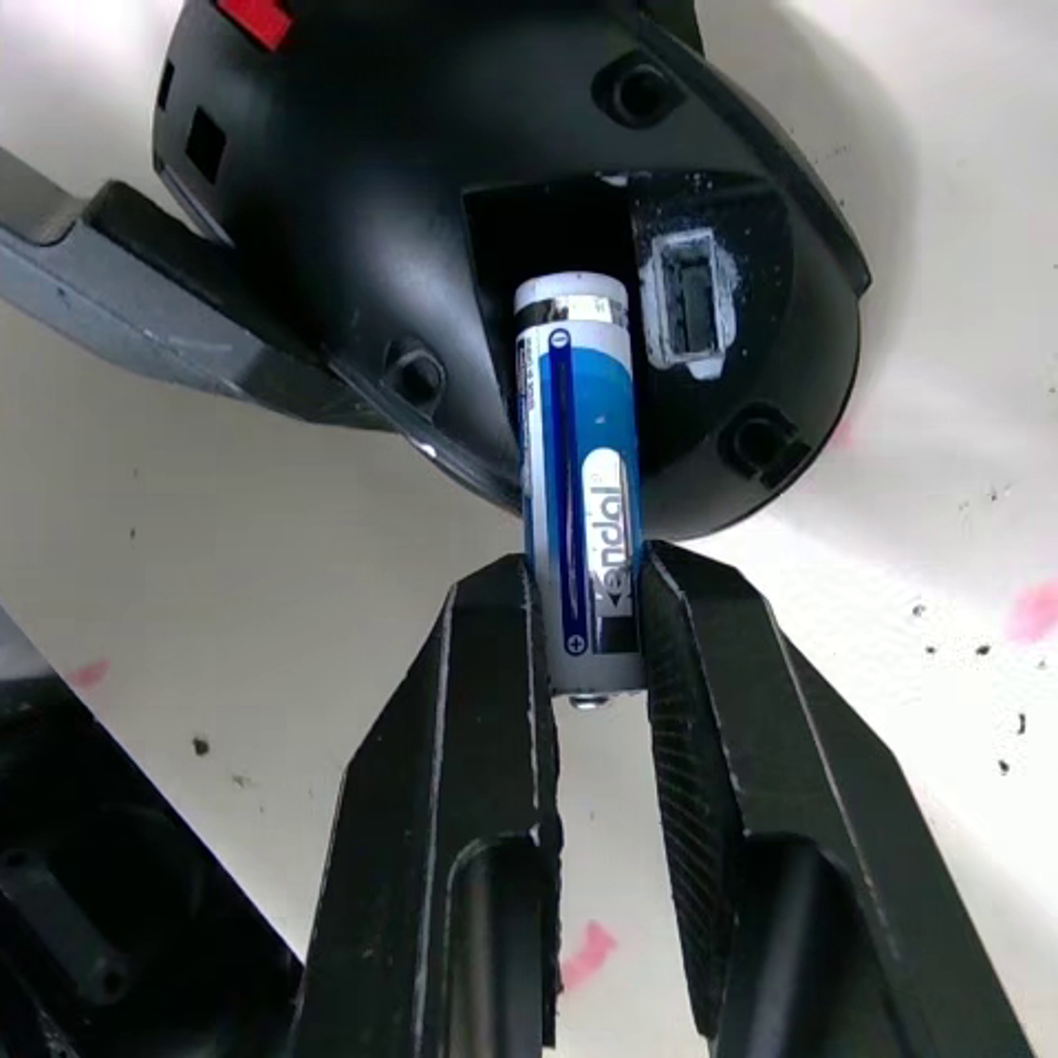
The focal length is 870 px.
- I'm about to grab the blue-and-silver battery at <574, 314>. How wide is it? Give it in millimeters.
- 12 mm
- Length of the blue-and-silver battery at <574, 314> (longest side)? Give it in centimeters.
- 4.6 cm
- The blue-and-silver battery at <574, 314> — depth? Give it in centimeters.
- 9.4 cm
